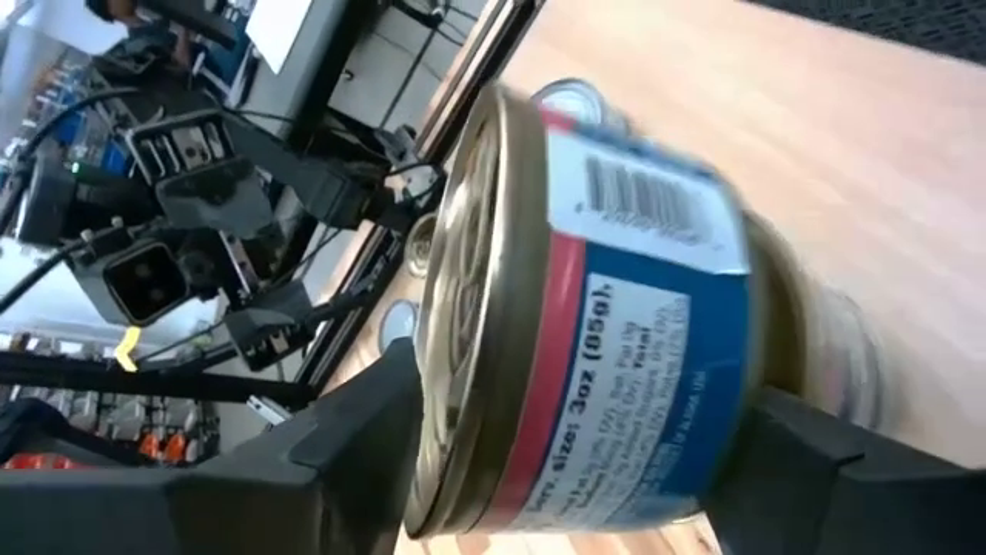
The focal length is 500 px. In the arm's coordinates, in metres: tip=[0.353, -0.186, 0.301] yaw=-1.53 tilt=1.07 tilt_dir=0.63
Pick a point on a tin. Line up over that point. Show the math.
Tin: at (590, 332)
Spot straight below the gripper: (872, 468)
Offset right in the picture ~ 0.030 m (as if seen from straight overhead; perspective puts the point's pixel left of the landing spot)
Offset up in the picture ~ -0.006 m (as if seen from straight overhead; perspective puts the point's pixel above the landing spot)
Picture right, in the arm's axes = (cos(yaw), sin(yaw)) = (cos(-1.53), sin(-1.53)) = (0.041, -0.999)
Picture up, in the arm's axes = (-sin(yaw), cos(yaw)) = (0.999, 0.041)
Move = offset right * picture right + offset up * picture up = 0.030 * (0.041, -0.999) + (-0.006) * (0.999, 0.041) = (-0.005, -0.030) m
Goal = tip + move = (0.353, -0.186) + (-0.005, -0.030) = (0.348, -0.216) m
Distance to move = sqrt((-0.005)**2 + (-0.030)**2) = 0.030 m
Lined up before moving (within 0.02 m)? 0.030 >= 0.02, so no
